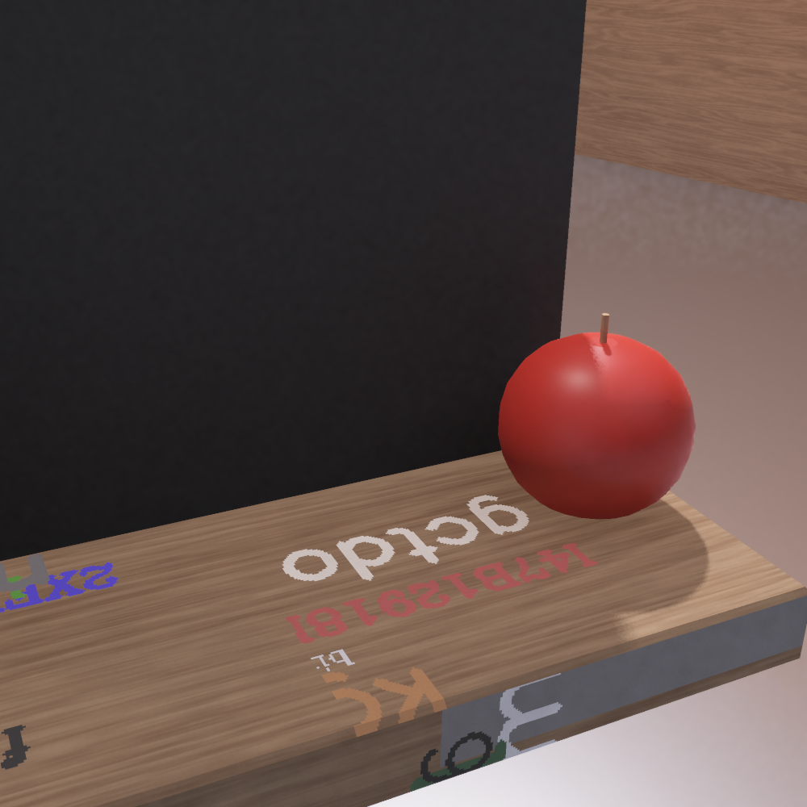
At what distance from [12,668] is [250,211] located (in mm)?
158

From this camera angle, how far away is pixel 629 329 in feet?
7.569

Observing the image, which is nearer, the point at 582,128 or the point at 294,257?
the point at 294,257

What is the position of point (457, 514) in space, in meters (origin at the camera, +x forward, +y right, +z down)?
(0.395, 0.019, 0.040)

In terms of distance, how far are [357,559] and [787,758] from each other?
3.076ft

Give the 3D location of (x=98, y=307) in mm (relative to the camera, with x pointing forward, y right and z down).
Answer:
(345, -97, -31)

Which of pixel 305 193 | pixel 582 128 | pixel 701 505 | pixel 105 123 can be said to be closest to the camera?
pixel 105 123

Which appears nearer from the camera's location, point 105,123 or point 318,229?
point 105,123

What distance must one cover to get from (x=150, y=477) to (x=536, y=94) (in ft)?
0.627

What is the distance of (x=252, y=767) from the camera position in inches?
11.01

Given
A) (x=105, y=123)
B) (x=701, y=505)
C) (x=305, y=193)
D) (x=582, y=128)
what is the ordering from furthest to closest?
(x=582, y=128), (x=701, y=505), (x=305, y=193), (x=105, y=123)

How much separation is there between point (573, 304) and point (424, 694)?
7.212ft

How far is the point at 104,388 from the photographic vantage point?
356 mm

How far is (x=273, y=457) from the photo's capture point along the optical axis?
1.296ft

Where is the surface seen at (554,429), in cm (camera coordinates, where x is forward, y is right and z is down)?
(36.1, 5.0, 0.9)

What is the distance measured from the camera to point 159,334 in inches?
14.07

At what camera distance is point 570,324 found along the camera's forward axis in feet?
7.641

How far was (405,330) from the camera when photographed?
0.399 metres

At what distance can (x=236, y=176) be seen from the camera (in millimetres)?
349

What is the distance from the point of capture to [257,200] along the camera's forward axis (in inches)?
13.97

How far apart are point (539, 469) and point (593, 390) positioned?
1.29 inches

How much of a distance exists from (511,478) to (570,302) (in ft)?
6.848

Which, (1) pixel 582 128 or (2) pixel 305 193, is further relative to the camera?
(1) pixel 582 128
